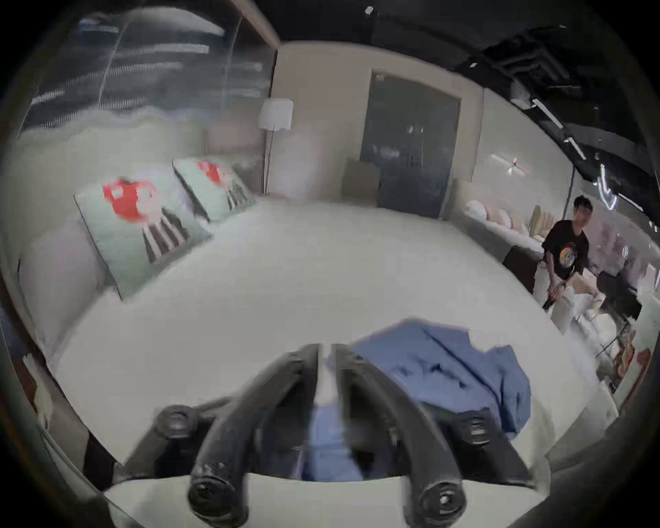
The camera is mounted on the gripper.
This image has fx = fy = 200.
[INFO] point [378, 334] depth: 373 millimeters
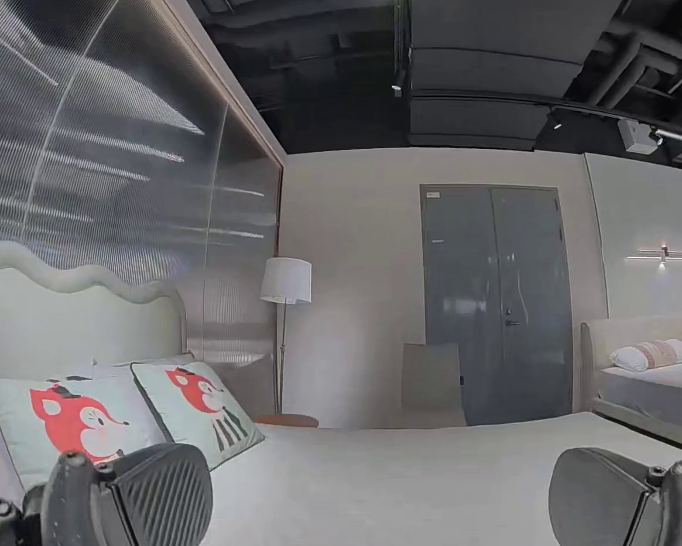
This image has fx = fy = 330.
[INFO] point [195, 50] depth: 1664 millimeters
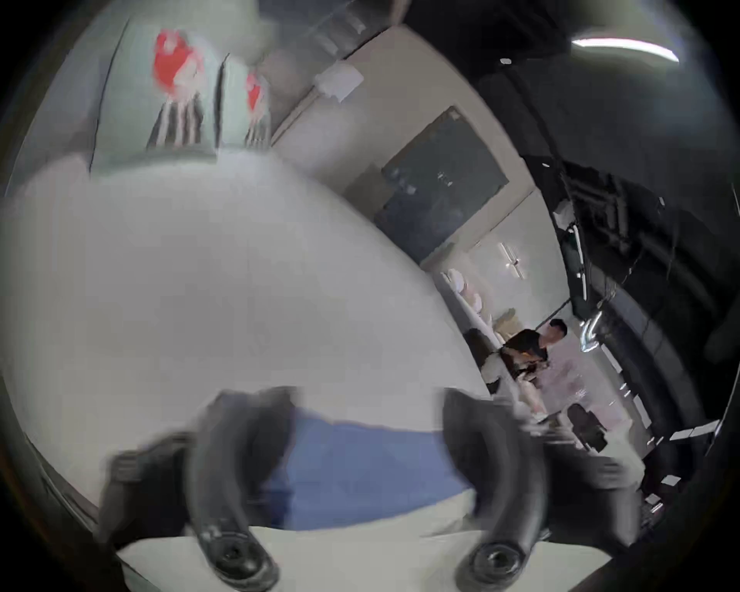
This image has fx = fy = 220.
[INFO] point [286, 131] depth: 2034 millimeters
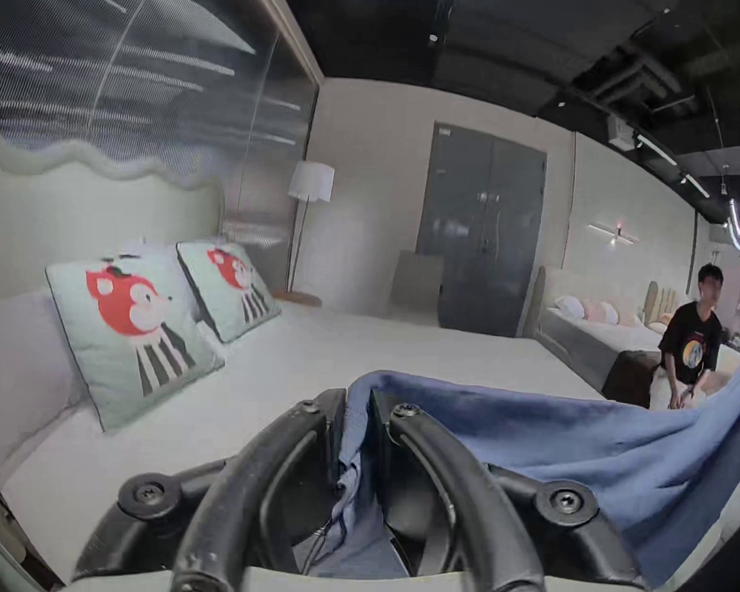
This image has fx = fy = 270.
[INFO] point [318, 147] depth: 2668 millimeters
